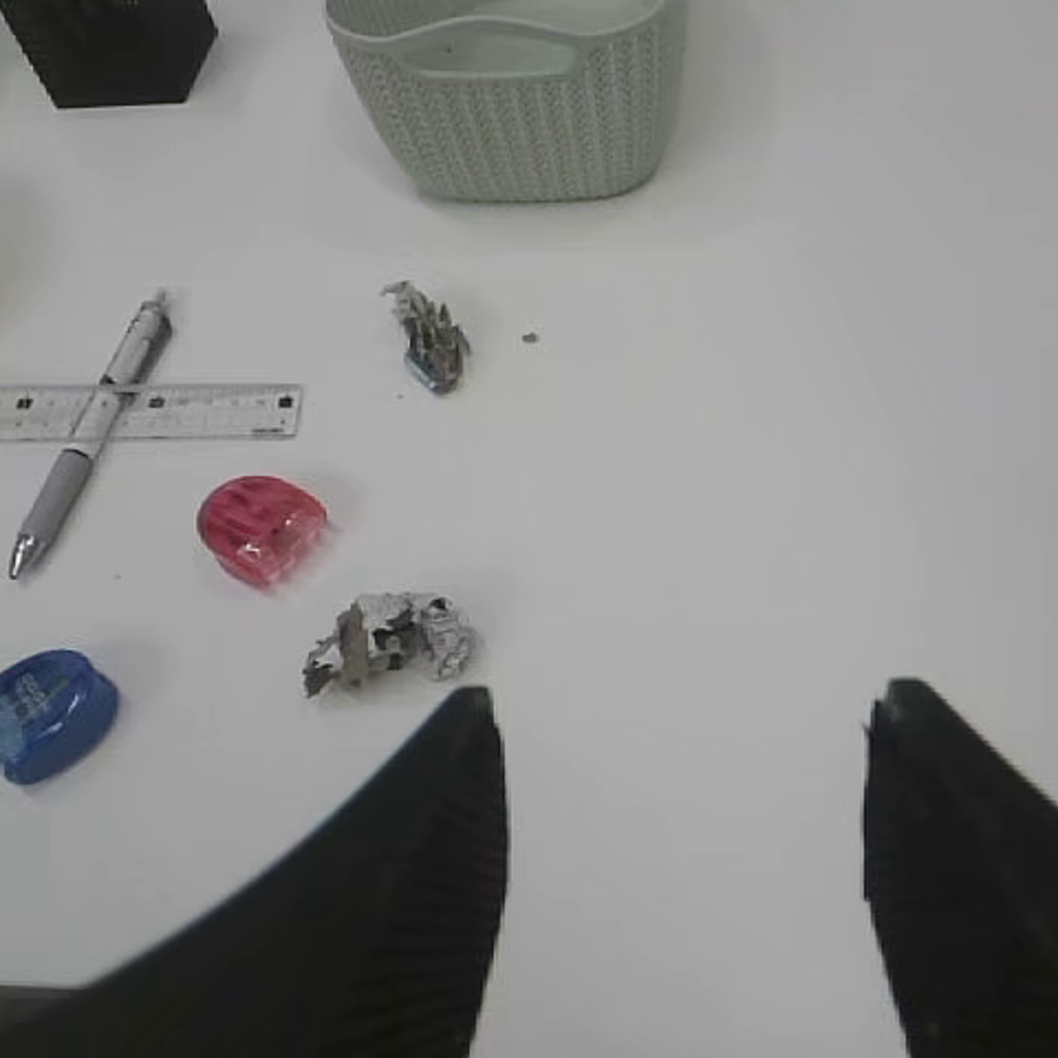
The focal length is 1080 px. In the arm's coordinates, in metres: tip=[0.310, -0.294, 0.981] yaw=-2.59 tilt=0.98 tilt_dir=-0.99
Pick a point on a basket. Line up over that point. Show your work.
Basket: at (501, 100)
Spot straight below the gripper: (698, 985)
Error right in the picture ≈ -0.075 m
Error up in the picture ≈ 0.338 m
Picture right, in the arm's axes = (cos(yaw), sin(yaw)) = (cos(-2.59), sin(-2.59)) = (-0.852, -0.524)
Picture up, in the arm's axes = (-sin(yaw), cos(yaw)) = (0.524, -0.852)
Move = error right × picture right + error up × picture up = -0.075 × (-0.852, -0.524) + 0.338 × (0.524, -0.852) = (0.241, -0.249) m
Target = tip + move = (0.310, -0.294) + (0.241, -0.249) = (0.551, -0.543) m
Length of the move = √(0.241² + (-0.249)²) = 0.347 m
Lined up to begin with (within 0.02 m)? 0.347 ≥ 0.02, so no
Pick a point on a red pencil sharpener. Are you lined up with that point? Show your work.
Red pencil sharpener: at (256, 523)
Spot straight below the gripper: (698, 985)
Error right in the picture ≈ -0.158 m
Error up in the picture ≈ 0.158 m
Picture right, in the arm's axes = (cos(yaw), sin(yaw)) = (cos(-2.59), sin(-2.59)) = (-0.852, -0.524)
Picture up, in the arm's axes = (-sin(yaw), cos(yaw)) = (0.524, -0.852)
Move = error right × picture right + error up × picture up = -0.158 × (-0.852, -0.524) + 0.158 × (0.524, -0.852) = (0.217, -0.052) m
Target = tip + move = (0.310, -0.294) + (0.217, -0.052) = (0.527, -0.346) m
Length of the move = √(0.217² + (-0.052)²) = 0.223 m
Lined up (within 0.02 m)? 0.223 ≥ 0.02, so no
